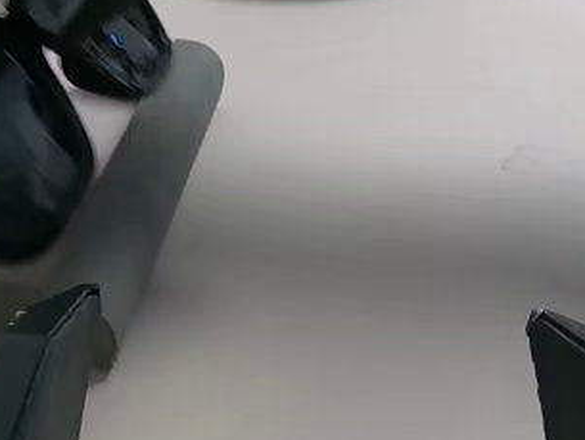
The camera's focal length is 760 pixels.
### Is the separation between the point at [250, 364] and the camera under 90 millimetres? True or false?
false

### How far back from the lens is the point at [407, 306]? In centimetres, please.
roughly 23.9 centimetres

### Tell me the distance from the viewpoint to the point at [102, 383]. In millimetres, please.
roughly 204 millimetres

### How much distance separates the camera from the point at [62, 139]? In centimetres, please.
roughly 21.5 centimetres

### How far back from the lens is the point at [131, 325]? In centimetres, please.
roughly 22.1 centimetres

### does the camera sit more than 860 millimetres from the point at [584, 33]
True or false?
false

